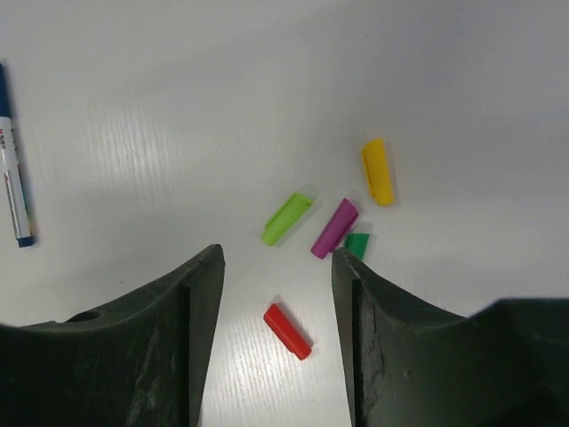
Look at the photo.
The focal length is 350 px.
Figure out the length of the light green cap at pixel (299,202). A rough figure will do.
4 cm

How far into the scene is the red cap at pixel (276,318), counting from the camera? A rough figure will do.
23 cm

